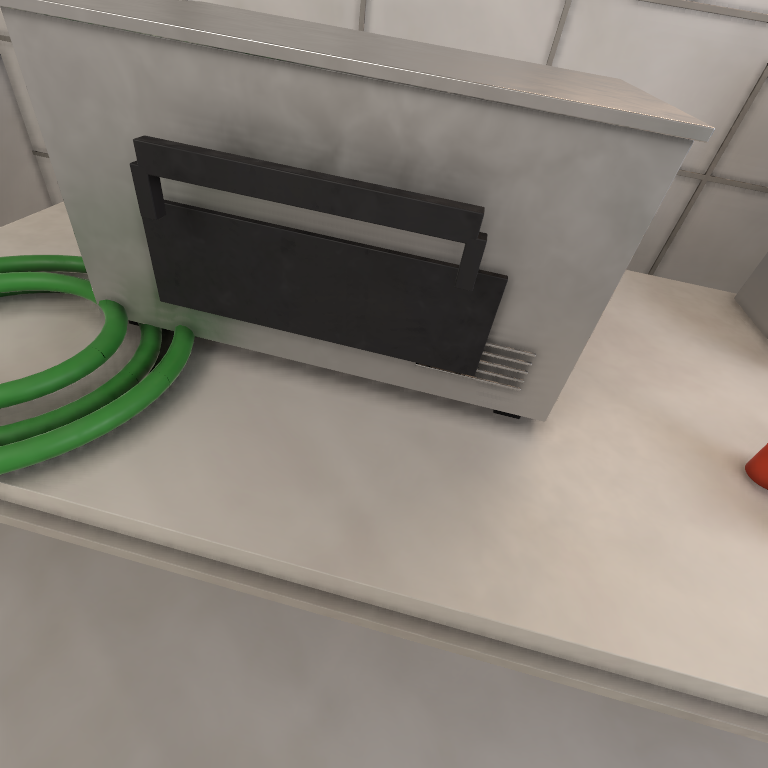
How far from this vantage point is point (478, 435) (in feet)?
2.559

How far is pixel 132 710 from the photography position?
110.1 centimetres

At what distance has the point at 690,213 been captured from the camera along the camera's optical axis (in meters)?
1.548

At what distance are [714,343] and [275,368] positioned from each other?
1100mm

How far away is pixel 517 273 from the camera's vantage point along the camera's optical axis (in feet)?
2.062

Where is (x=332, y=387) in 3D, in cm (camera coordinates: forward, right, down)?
(82.3, -9.5, 0.6)

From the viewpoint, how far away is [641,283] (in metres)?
1.371

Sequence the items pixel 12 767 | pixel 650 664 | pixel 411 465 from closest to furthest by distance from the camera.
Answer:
pixel 650 664
pixel 411 465
pixel 12 767

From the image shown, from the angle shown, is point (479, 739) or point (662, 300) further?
point (662, 300)

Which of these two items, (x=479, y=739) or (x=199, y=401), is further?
(x=479, y=739)

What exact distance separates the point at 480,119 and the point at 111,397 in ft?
2.167

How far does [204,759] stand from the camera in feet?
3.447

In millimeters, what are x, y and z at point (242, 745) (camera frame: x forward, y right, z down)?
(1079, -342, 875)

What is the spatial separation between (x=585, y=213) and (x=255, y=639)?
1316 mm

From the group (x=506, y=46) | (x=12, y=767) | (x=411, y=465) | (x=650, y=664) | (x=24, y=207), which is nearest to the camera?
(x=650, y=664)

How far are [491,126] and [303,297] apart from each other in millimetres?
357

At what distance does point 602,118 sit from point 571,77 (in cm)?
32.5

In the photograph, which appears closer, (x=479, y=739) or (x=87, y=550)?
(x=479, y=739)

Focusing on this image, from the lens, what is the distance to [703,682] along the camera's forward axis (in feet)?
1.738

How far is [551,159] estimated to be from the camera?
53.3 centimetres

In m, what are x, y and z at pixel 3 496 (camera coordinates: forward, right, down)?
(0.618, -0.527, 0.156)

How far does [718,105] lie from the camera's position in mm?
1355

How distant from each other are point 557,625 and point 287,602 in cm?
34.4
